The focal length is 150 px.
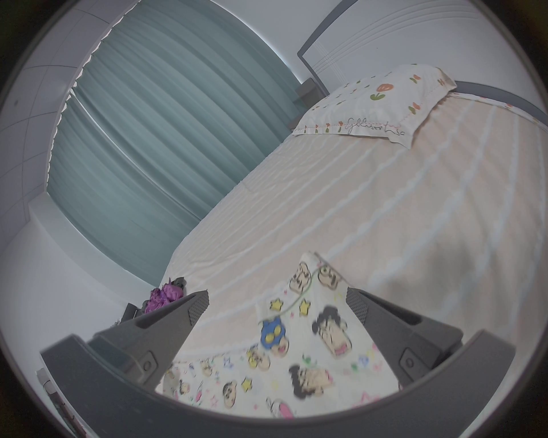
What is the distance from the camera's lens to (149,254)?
1576 millimetres

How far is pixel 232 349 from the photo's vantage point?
214 mm

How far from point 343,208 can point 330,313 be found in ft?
0.590

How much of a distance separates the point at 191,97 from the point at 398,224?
1.554 meters

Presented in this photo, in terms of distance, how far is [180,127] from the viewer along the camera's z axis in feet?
3.393

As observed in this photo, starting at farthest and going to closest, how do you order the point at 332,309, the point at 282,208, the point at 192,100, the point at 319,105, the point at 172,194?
the point at 172,194 > the point at 192,100 > the point at 319,105 > the point at 282,208 > the point at 332,309

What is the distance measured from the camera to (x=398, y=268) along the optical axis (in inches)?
5.49

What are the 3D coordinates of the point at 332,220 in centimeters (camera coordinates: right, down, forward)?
(10.9, 0.3, 26.1)

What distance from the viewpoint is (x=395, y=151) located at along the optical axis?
238 mm

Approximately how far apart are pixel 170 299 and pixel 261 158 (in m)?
1.269

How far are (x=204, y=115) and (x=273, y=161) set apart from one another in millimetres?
835

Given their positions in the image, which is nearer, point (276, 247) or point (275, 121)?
point (276, 247)

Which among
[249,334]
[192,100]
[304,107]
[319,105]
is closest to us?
[249,334]

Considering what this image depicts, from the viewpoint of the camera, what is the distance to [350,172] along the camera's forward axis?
0.304m

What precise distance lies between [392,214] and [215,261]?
51.2 cm

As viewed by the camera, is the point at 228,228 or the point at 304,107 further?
the point at 304,107

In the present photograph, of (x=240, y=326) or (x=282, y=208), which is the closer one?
(x=240, y=326)

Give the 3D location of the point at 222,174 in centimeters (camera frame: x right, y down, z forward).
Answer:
(-48.8, -42.2, 132.7)

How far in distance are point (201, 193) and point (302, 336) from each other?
1.481m

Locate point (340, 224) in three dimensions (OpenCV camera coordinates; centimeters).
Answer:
(11.7, 0.9, 24.4)

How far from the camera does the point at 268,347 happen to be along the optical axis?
7.15 inches

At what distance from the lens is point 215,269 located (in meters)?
0.458

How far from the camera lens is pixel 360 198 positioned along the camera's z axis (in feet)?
0.802
